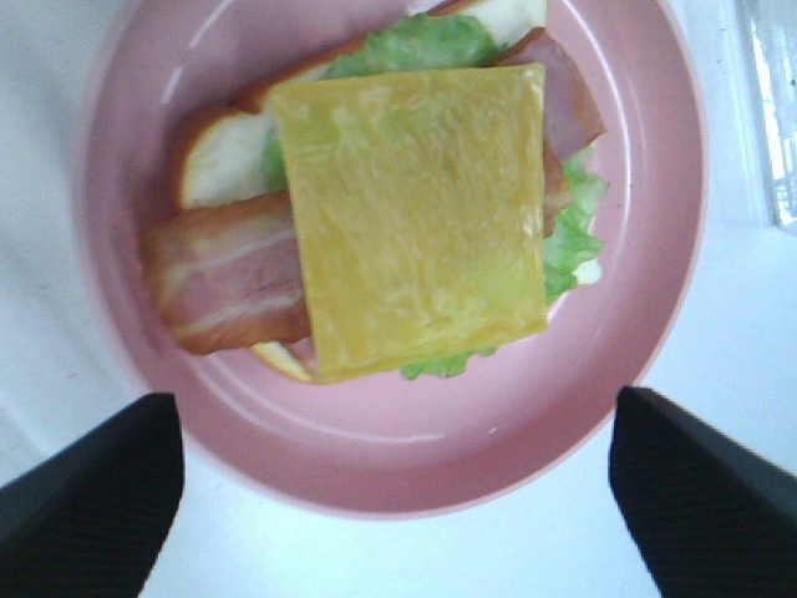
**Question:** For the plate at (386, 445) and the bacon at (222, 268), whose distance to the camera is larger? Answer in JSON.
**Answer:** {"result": "plate"}

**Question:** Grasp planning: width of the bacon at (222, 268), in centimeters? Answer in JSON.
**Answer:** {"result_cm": 4.5}

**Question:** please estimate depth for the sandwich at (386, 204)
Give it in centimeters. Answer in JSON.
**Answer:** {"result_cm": 16.9}

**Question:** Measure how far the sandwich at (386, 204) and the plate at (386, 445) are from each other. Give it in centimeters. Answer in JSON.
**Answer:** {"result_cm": 10.2}

